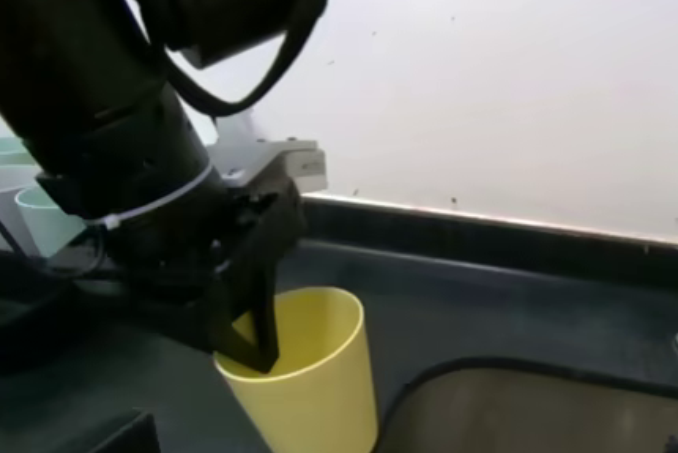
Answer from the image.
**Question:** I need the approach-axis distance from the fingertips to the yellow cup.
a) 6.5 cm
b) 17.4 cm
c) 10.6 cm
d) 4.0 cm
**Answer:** c) 10.6 cm

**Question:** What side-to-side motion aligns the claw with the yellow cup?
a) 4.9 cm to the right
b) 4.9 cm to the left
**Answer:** b) 4.9 cm to the left

